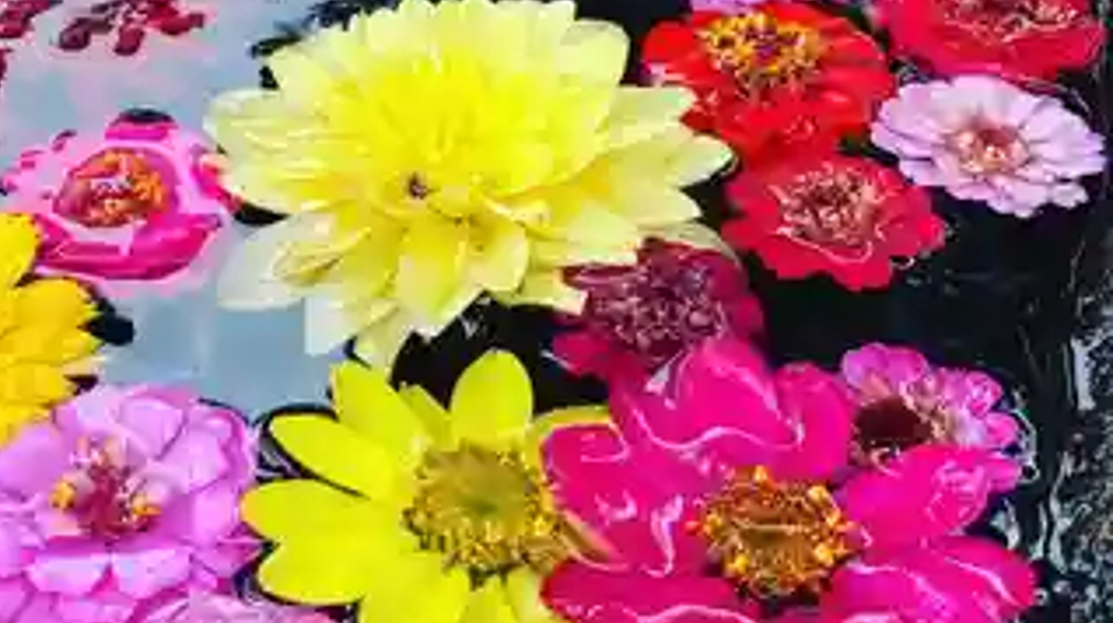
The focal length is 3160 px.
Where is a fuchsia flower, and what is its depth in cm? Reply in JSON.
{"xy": [778, 544], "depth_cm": 54.4}
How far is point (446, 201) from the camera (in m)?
0.60
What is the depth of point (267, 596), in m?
0.55
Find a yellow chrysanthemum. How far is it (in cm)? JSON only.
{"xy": [449, 166], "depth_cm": 60.6}
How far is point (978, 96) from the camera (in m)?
0.66
